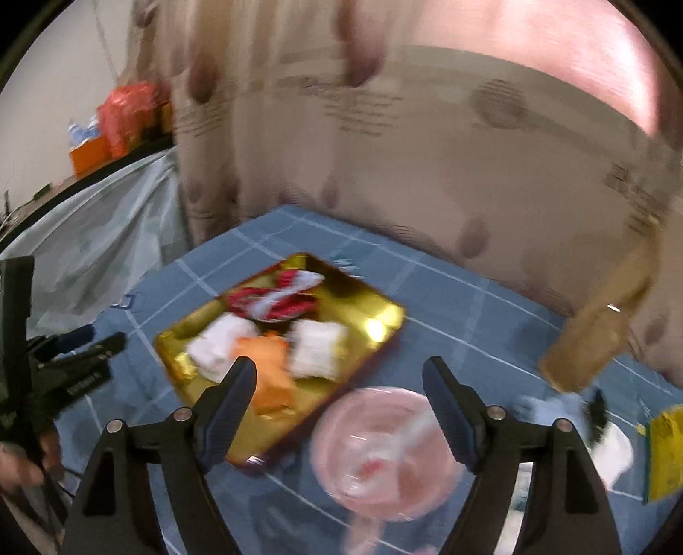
d(the surface at 494,153, the surface at 285,300)	35.3 cm
camera-to-surface at 522,401 distance	22.1 cm
Euclidean distance the surface at 522,401 to the surface at 532,166	31.4 cm
the surface at 241,487-to-surface at 151,116 depth gap	34.6 cm
camera-to-surface at 494,153 distance	29.7 cm
the surface at 532,166 z distance from camera	27.2 cm
est. distance the surface at 151,116 to the surface at 132,232	37.4 cm
